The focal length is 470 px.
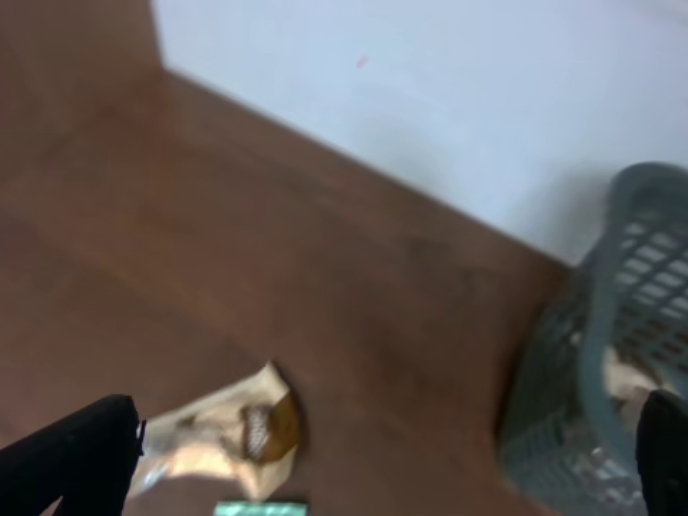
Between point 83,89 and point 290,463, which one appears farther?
point 83,89

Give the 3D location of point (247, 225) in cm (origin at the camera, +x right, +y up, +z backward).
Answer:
(-13.4, 4.5, -65.4)

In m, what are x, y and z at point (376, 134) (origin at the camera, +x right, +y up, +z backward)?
(0.048, 0.183, -0.686)

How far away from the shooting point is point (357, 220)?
0.68 m

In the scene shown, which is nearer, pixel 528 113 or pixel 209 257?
pixel 528 113

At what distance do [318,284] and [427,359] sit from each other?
0.559ft

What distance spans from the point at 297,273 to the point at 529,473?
14.06 inches

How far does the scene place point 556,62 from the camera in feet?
1.61

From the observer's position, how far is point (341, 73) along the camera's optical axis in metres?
0.64

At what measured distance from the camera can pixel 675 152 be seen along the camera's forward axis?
0.49m

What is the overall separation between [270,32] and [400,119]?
0.22 m

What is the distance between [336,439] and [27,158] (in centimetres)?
55.7

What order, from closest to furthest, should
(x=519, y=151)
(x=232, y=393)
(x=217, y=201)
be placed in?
(x=232, y=393) → (x=519, y=151) → (x=217, y=201)

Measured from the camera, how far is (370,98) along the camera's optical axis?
64.5cm

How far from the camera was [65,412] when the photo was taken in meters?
0.50

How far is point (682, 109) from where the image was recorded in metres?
0.46

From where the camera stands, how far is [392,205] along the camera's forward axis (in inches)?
27.87

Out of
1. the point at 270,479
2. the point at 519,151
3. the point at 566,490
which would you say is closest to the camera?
the point at 566,490

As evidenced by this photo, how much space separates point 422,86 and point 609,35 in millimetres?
218

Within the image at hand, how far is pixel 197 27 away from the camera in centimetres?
71.1

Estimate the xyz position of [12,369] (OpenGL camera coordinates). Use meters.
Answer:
(-0.361, -0.121, -0.515)

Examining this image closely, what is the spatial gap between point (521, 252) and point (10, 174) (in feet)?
2.37

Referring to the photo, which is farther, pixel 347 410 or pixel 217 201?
pixel 217 201
